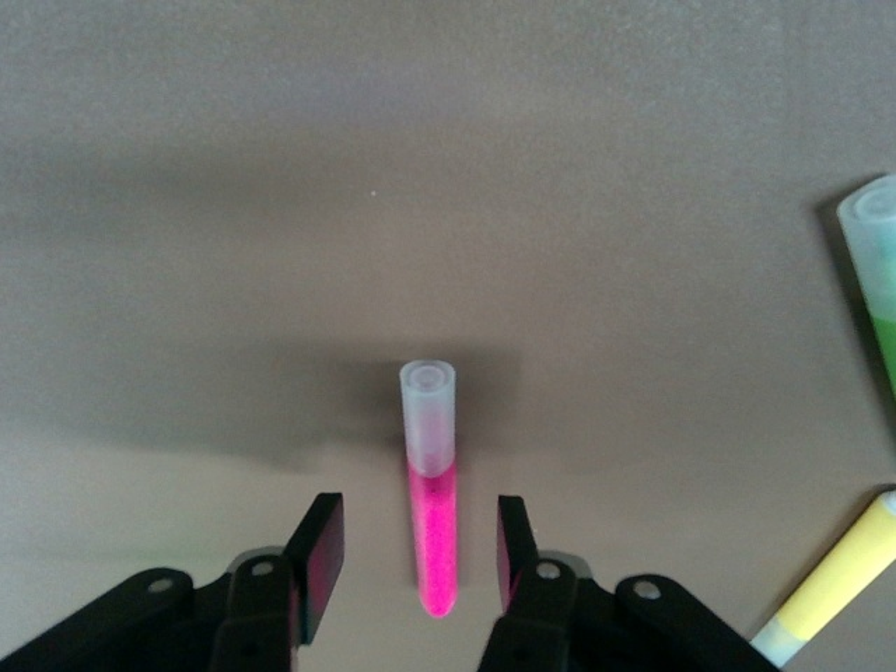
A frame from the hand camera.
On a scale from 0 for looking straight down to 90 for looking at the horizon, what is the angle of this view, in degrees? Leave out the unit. 38
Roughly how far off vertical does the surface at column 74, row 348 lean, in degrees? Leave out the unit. 90
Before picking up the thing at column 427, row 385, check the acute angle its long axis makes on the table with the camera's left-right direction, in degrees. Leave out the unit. 90
